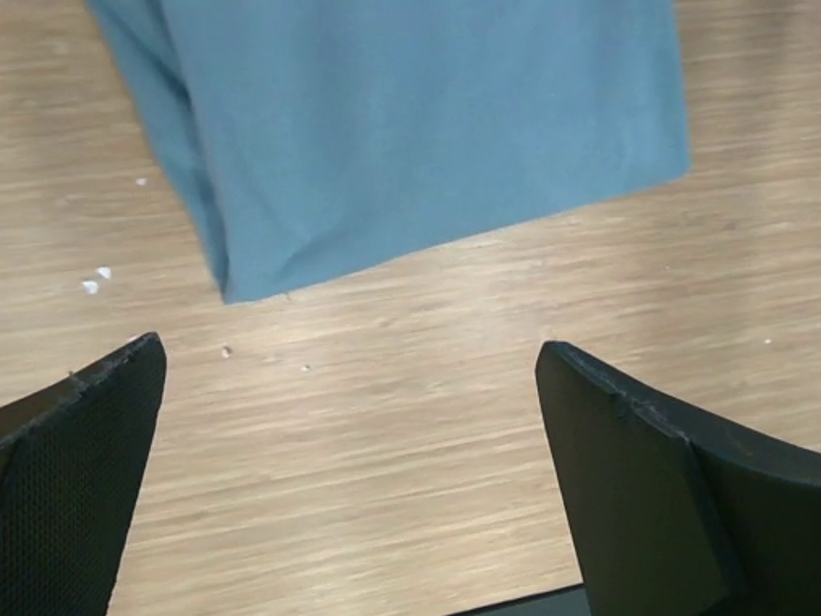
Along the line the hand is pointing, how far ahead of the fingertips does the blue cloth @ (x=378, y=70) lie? 209 millimeters.
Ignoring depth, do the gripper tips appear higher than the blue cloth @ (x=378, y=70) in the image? No.
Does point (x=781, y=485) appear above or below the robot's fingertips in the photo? Below.
